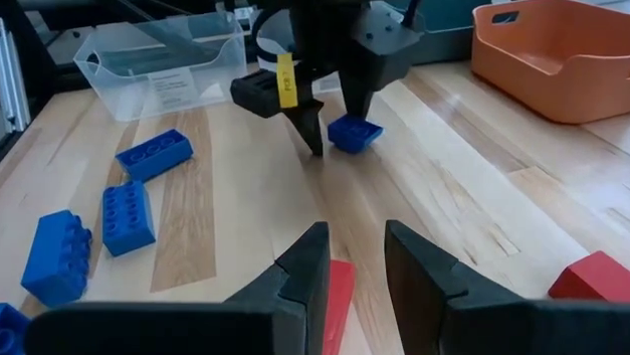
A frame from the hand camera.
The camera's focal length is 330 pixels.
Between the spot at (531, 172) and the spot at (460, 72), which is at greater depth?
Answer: The spot at (460, 72)
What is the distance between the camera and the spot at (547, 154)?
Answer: 0.314 meters
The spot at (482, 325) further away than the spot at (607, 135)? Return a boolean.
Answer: False
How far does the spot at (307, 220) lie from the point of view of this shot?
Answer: 0.272 meters
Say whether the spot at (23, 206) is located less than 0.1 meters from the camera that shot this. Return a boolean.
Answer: False
